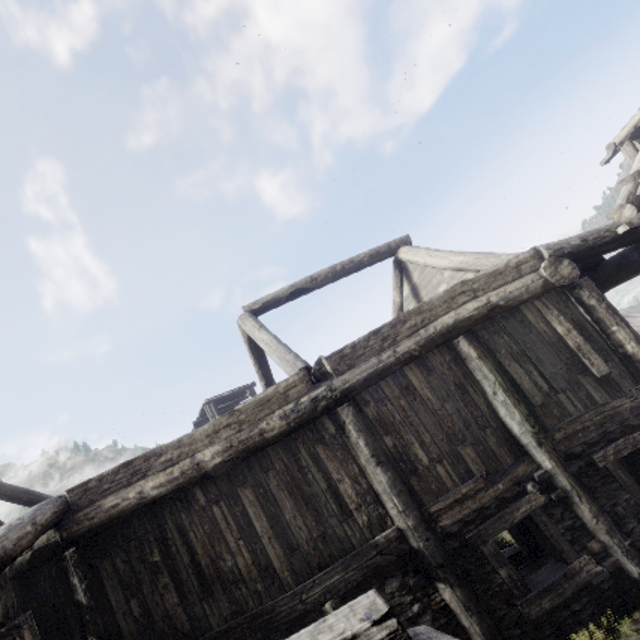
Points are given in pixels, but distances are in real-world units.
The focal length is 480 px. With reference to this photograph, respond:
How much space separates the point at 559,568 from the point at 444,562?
5.99 ft

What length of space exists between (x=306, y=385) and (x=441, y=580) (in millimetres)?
3591

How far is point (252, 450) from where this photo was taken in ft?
24.4

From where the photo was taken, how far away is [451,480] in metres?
7.55

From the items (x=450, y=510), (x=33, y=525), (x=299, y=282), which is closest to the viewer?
(x=33, y=525)

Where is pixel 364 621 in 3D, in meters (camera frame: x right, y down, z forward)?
(0.20, 1.31, 1.95)

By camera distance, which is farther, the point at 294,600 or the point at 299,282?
the point at 299,282

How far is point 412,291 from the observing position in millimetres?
14129

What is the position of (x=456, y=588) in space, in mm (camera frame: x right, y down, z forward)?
(2002, 3973, 6815)

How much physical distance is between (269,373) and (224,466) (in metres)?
7.34

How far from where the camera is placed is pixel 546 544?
749 centimetres

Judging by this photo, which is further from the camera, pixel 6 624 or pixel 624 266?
pixel 624 266

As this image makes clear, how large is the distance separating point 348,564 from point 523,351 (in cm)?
459

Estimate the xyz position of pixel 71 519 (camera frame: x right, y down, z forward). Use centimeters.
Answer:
(-382, 306, 670)

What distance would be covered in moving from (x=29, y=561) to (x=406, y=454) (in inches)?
237

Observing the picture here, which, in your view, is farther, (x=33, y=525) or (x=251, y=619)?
(x=251, y=619)

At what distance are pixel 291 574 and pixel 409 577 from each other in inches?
70.1

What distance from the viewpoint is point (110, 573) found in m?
6.55

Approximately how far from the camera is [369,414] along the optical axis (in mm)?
7870

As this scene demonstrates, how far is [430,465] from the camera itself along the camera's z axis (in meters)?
7.60

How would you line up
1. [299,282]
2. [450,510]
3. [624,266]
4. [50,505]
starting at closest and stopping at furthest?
[50,505]
[450,510]
[624,266]
[299,282]

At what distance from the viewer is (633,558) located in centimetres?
721

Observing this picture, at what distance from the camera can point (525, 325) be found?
8.67m
